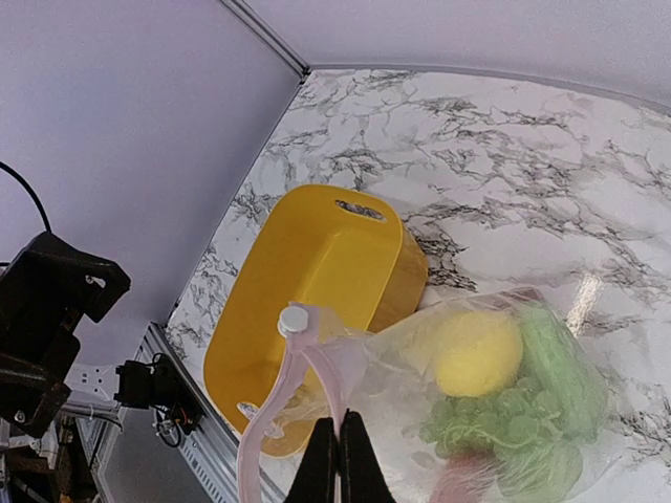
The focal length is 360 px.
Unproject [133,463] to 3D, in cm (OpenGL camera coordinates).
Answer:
(-46.0, -51.3, -67.2)

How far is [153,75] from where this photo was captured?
0.62 metres

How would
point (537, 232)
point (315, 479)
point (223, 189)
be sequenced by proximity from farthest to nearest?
point (223, 189) > point (537, 232) > point (315, 479)

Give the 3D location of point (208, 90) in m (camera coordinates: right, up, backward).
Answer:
(-0.261, 0.347, -0.716)

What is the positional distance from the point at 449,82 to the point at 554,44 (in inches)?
7.56

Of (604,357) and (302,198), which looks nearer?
(604,357)

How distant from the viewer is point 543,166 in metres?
0.39

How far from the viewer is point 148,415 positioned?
693 millimetres

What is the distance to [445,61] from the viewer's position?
1.788 ft

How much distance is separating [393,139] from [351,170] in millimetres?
85

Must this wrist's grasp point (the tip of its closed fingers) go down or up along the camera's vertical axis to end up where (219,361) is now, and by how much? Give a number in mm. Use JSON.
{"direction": "down", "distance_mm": 103}

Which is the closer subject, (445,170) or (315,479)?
(315,479)

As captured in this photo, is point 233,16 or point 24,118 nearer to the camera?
point 24,118

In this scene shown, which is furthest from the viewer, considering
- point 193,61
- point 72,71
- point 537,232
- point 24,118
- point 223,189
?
point 223,189

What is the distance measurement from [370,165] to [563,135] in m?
0.30

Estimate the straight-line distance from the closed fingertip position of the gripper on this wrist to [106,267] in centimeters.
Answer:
13.2

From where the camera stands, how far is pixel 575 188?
1.183ft

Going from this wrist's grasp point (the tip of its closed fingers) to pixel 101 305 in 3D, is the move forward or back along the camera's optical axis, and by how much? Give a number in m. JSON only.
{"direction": "forward", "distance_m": 0.087}

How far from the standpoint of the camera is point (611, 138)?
344mm

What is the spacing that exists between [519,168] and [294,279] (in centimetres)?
35.3

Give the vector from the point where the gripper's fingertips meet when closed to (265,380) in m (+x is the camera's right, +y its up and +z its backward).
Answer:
(-0.091, -0.143, -0.409)

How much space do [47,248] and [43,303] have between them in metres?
0.04

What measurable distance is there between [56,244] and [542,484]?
414 mm

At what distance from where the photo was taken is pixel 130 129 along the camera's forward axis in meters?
0.63

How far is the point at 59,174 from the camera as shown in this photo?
55.5cm

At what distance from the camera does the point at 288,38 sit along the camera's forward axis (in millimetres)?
736

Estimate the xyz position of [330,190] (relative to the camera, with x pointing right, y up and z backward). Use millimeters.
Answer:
(5, 71, -437)
